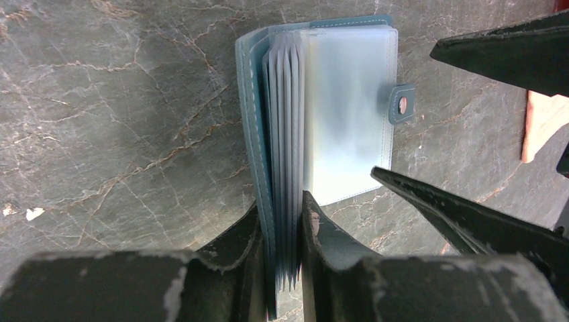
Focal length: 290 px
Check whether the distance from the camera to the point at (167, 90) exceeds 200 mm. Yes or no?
No
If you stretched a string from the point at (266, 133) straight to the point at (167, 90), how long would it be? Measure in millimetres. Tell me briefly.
roughly 56 mm
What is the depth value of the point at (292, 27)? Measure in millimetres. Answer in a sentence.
It's roughly 144 mm from the lens.
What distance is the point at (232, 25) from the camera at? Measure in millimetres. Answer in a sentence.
It's about 132 mm away.
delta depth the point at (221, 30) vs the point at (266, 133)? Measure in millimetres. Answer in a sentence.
Depth difference is 29 mm.
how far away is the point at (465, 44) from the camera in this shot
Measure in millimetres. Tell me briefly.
About 142 mm.
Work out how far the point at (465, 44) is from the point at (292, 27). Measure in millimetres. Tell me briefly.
Somewhere around 86 mm.
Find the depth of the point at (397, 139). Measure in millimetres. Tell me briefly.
Maybe 211 mm.
